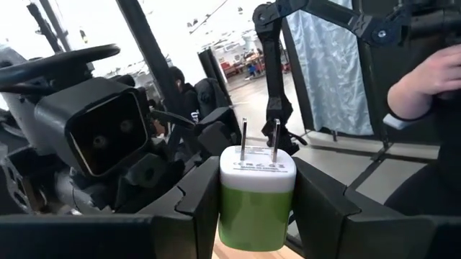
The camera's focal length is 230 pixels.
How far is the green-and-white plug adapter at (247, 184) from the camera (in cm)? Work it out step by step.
Actual span: about 2.8 cm
Edges: (221, 184), (294, 186)
Apparent span = sqrt((294 - 221)^2 + (186 - 184)^2) = 73 px
Distance from the camera = focal length * actual span / apparent span = 230 * 2.8 / 73 = 8.8 cm
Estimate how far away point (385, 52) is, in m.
1.739
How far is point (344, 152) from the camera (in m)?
2.287
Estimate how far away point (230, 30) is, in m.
4.366
